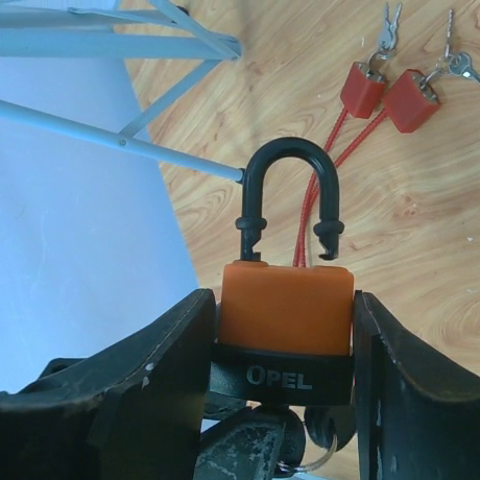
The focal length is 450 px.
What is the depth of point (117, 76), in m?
0.730
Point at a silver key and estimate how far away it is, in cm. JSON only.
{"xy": [460, 68], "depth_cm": 29.6}
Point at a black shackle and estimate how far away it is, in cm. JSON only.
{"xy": [285, 146], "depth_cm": 14.5}
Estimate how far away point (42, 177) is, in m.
0.636
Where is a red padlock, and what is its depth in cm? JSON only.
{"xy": [411, 103], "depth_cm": 31.2}
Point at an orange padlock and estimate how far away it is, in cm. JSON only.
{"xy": [282, 352], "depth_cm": 13.8}
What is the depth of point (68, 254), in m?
0.634
